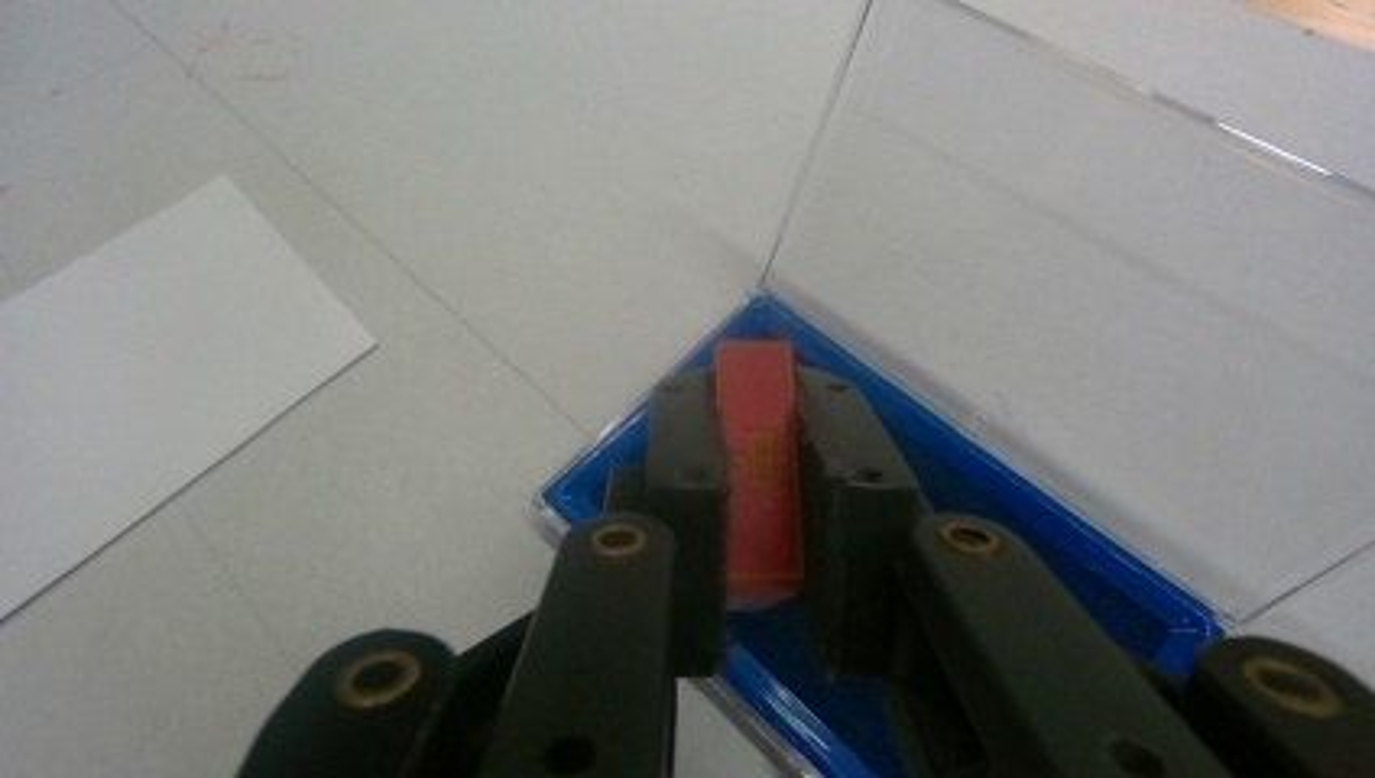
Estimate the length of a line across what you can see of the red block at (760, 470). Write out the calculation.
True size ≈ 3.7 cm
Opposite edges: (753, 343), (769, 605)
Apparent size = √((769 - 753)² + (605 - 343)²) = 262 px
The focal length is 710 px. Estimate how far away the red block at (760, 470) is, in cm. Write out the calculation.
Depth = focal length × true size / apparent size = 710 × 3.7 / 262 = 10.0 cm
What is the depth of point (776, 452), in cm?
9.4
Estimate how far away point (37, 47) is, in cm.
29.5
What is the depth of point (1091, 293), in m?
0.212
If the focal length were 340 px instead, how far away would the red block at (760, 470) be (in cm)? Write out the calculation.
Depth = focal length × true size / apparent size = 340 × 3.7 / 262 = 4.8 cm
